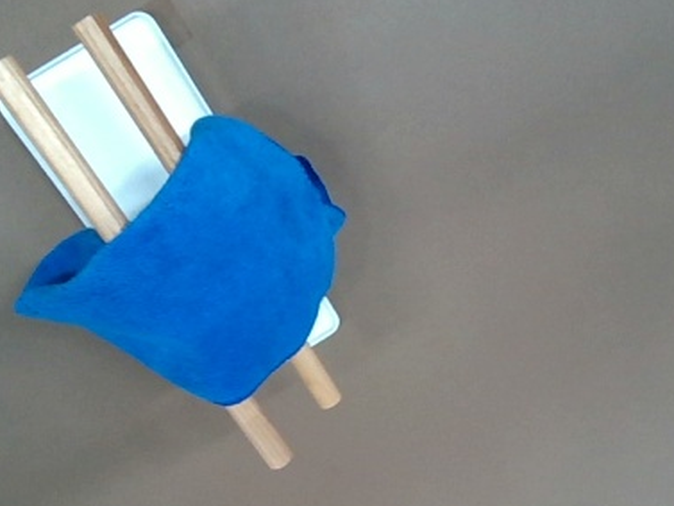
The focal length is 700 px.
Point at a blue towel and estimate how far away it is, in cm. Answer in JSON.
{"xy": [208, 288], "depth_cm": 33.8}
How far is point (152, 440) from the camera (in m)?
0.503
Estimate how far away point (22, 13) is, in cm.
39.8
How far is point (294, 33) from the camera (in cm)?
43.6
